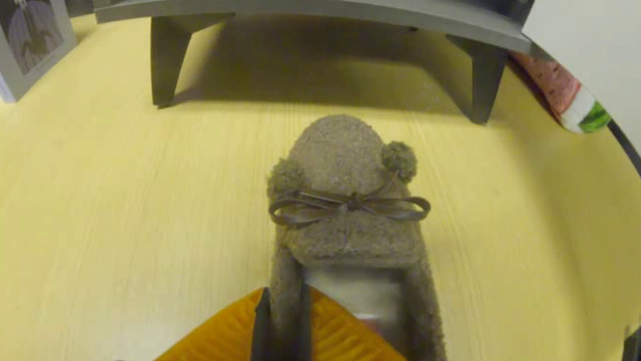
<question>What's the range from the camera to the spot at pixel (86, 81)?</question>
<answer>~27.7 cm</answer>
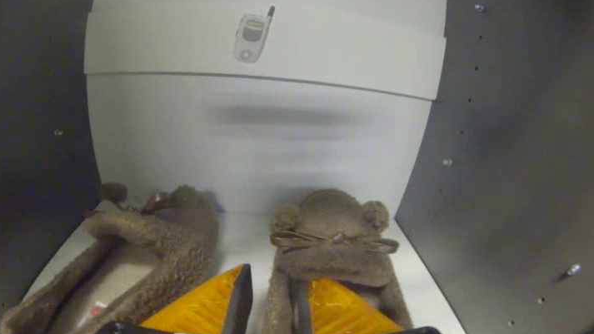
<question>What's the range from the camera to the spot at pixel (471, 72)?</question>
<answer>~17.5 cm</answer>
